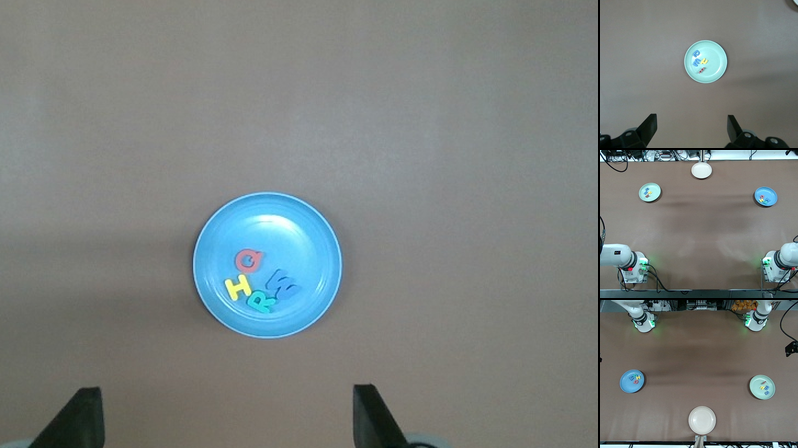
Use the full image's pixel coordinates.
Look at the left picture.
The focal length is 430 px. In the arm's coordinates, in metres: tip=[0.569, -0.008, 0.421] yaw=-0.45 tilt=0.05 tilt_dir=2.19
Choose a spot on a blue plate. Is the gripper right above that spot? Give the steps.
Blue plate: pixel (223, 230)
Going straight down, the gripper lands at: (258, 252)
Offset right in the image ≈ -0.047 m
Offset up in the image ≈ 0.031 m
Image right, in the arm's axes = (cos(yaw), sin(yaw)) = (cos(-0.45), sin(-0.45)) = (0.900, -0.435)
Image up, in the arm's axes = (-sin(yaw), cos(yaw)) = (0.435, 0.900)
Move = offset right × image right + offset up × image up = -0.047 × (0.900, -0.435) + 0.031 × (0.435, 0.900) = (-0.029, 0.048) m
Goal = tip + move = (0.569, -0.008) + (-0.029, 0.048) = (0.540, 0.040) m
Distance to move = √((-0.029)² + 0.048²) = 0.056 m
Lined up (within 0.02 m)? 0.056 ≥ 0.02, so no
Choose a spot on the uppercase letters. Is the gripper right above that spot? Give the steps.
Uppercase letters: pixel (282, 285)
Going straight down, the gripper lands at: (258, 252)
Offset right in the image ≈ 0.032 m
Offset up in the image ≈ -0.047 m
Image right, in the arm's axes = (cos(yaw), sin(yaw)) = (cos(-0.45), sin(-0.45)) = (0.900, -0.435)
Image up, in the arm's axes = (-sin(yaw), cos(yaw)) = (0.435, 0.900)
Move = offset right × image right + offset up × image up = 0.032 × (0.900, -0.435) + (-0.047) × (0.435, 0.900) = (0.008, -0.056) m
Goal = tip + move = (0.569, -0.008) + (0.008, -0.056) = (0.577, -0.064) m
Distance to move = √(0.008² + (-0.056)²) = 0.057 m
Lined up (within 0.02 m)? 0.057 ≥ 0.02, so no
